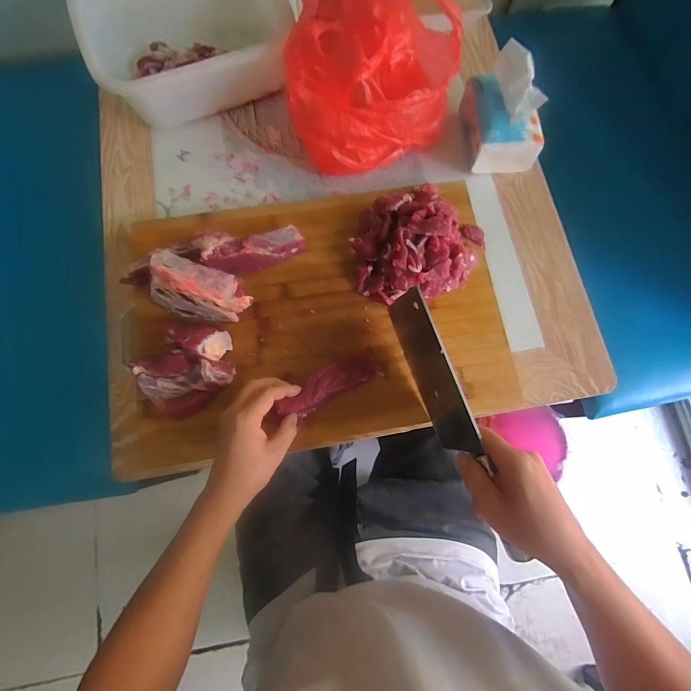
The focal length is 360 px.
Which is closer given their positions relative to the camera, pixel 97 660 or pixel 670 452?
pixel 97 660

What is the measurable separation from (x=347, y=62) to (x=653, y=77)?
121.6 centimetres

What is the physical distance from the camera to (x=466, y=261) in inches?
19.24

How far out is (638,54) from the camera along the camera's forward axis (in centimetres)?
110.7

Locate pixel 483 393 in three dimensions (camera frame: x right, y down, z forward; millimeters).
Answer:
(181, 63, 471)

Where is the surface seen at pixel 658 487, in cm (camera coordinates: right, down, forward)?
(101.4, 46.1, 116.4)

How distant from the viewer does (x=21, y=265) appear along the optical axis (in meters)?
1.31

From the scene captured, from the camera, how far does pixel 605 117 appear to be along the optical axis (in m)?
1.28

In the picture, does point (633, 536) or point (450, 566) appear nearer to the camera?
point (450, 566)

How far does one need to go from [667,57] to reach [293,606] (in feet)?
5.38

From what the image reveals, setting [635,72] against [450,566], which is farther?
[635,72]

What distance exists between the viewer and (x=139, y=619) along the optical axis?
330 millimetres

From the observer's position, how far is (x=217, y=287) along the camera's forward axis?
436 millimetres

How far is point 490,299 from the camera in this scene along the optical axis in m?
0.49

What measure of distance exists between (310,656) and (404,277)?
43.9 centimetres

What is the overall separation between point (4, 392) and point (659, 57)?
2.41 m

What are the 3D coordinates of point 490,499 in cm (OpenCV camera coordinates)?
(13.6, 14.4, 33.6)

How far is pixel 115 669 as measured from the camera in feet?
1.03

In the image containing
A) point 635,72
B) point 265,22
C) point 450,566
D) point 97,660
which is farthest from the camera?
point 635,72

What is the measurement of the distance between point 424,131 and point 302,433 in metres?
0.48

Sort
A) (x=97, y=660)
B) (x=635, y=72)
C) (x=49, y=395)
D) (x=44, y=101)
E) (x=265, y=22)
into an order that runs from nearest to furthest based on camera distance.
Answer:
(x=97, y=660), (x=265, y=22), (x=635, y=72), (x=44, y=101), (x=49, y=395)

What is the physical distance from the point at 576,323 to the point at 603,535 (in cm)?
118.0

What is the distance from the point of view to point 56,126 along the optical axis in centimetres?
130.4
